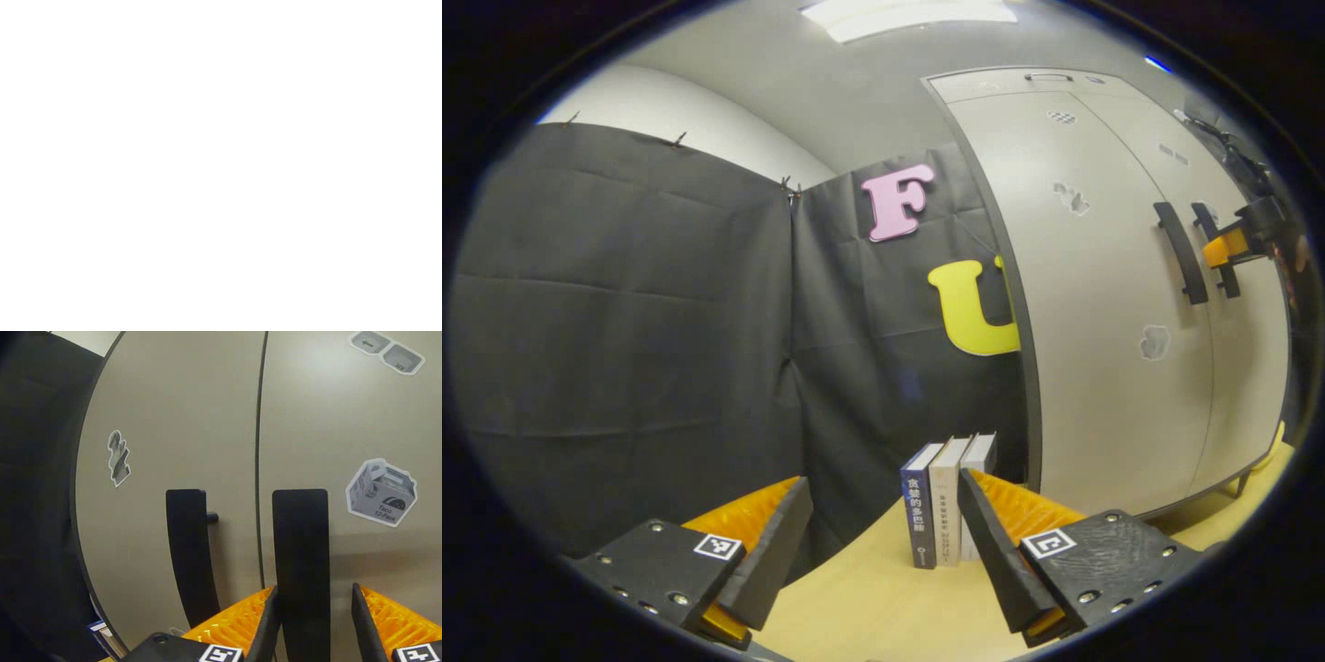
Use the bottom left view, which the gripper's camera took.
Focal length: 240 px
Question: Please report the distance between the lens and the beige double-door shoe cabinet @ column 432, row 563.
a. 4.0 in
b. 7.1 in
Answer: a.

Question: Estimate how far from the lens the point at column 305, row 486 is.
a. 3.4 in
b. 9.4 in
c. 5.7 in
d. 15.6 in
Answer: c.

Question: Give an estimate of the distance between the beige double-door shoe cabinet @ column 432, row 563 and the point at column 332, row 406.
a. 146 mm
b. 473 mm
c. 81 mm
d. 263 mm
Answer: a.

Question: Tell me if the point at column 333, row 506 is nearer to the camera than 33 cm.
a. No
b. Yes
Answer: b.

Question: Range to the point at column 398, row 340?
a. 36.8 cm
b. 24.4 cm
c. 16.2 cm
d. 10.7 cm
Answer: d.

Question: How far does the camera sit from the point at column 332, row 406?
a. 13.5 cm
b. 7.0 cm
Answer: a.

